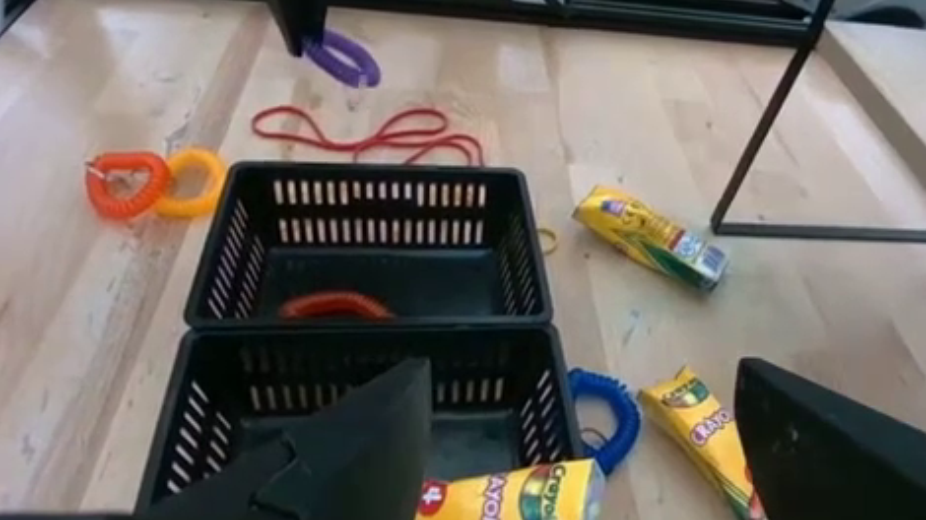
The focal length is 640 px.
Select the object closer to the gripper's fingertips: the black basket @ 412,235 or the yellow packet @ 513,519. The yellow packet.
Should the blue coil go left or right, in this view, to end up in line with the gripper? Left.
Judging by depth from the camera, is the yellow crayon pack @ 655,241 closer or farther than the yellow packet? Farther.
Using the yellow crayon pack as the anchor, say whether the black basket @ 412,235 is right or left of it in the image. Left.
